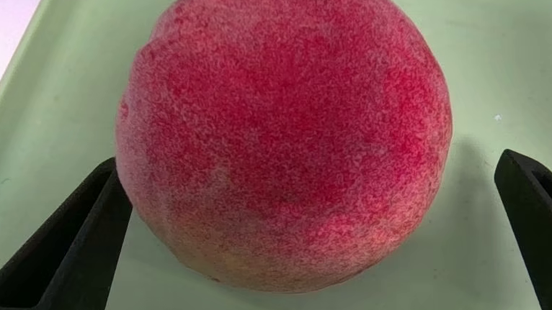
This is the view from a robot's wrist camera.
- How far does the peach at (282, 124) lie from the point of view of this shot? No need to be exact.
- Estimated at 0.07 m.
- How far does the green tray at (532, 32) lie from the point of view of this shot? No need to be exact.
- Estimated at 0.15 m.
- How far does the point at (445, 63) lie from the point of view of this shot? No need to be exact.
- Estimated at 0.15 m.
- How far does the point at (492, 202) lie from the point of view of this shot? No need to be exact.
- Estimated at 0.14 m.
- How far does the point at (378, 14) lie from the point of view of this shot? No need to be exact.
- Estimated at 0.09 m.
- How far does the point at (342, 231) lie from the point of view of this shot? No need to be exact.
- Estimated at 0.08 m.
